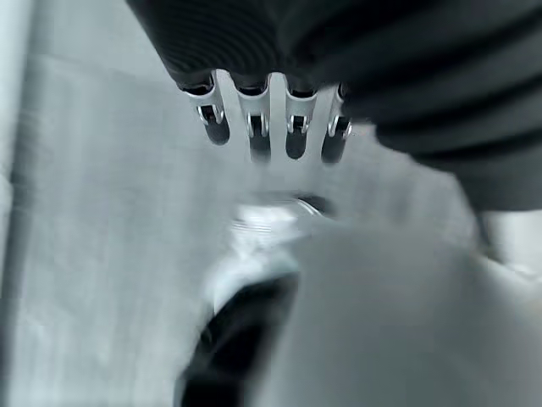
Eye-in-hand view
Q: distance from camera to the point at (437, 111)?
A: 64 millimeters.
Q: Please verify whether the lens is less than 100 millimeters from the point at (406, 97). (yes/no)
A: Yes.
Q: How far back from the lens is the point at (90, 62)?
A: 582 millimeters.
Q: How far away does the point at (139, 199) sit from the point where this was shot?
A: 608 millimeters.
Q: How much distance lies between the point at (437, 111) and the point at (406, 97), point to point?
A: 8 millimeters.
Q: I need to know: is the point at (125, 61) over 800 millimeters from the camera? (yes/no)
A: No.
Q: Camera distance of the point at (85, 28)?
A: 574 millimeters.
Q: how far is it the point at (139, 199) to the point at (146, 326)
A: 300 millimeters.
